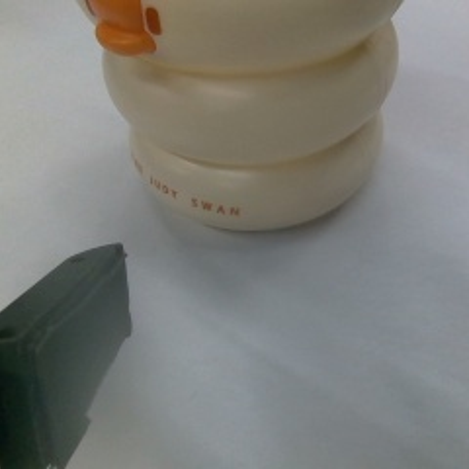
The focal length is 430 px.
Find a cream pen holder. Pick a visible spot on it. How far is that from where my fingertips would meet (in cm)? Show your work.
Where the fingertips would meet: pixel (306, 258), depth: about 11.2 cm
Cream pen holder: pixel (251, 118), depth: about 11.8 cm
Forward = object depth - fingertip depth = 11.8 - 11.2 = 0.6 cm
Right of the fingertips: about -1.5 cm
Down from the fingertips: about -3.9 cm
Total distance = sqrt(forward^2 + right^2 + down^2) = sqrt(0.6^2 + (-1.5)^2 + (-3.9)^2) = 4.2 cm
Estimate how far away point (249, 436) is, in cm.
11.6
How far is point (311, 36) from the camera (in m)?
0.10
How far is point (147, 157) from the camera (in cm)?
14.9
